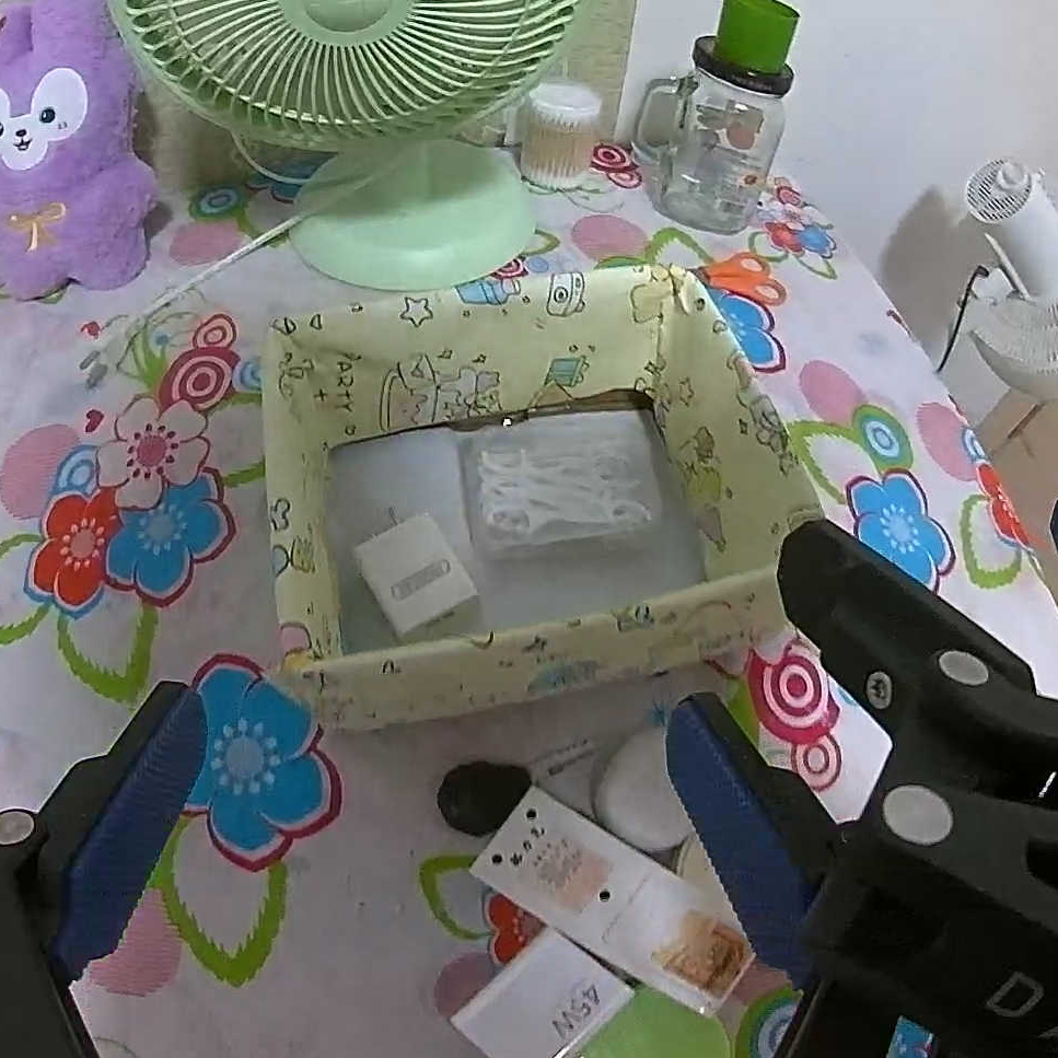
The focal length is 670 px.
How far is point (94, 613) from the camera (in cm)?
31.0
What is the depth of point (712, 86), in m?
0.36
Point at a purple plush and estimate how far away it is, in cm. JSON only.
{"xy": [57, 141], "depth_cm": 33.4}
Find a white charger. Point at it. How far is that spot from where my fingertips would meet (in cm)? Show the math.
Where the fingertips would meet: pixel (430, 684), depth ≈ 13.1 cm
White charger: pixel (419, 579), depth ≈ 28.2 cm
Forward = object depth − fingertip depth = 28.2 − 13.1 = 15.1 cm
Right of the fingertips ≈ -0.5 cm
Down from the fingertips ≈ -0.6 cm
Distance = √(forward² + right² + down²) = √(15.1² + (-0.5)² + (-0.6)²) = 15.1 cm
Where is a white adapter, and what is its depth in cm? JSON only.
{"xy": [541, 1021], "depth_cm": 19.5}
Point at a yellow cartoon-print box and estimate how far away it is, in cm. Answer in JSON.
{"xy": [512, 667], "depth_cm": 21.8}
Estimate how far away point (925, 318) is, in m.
0.83
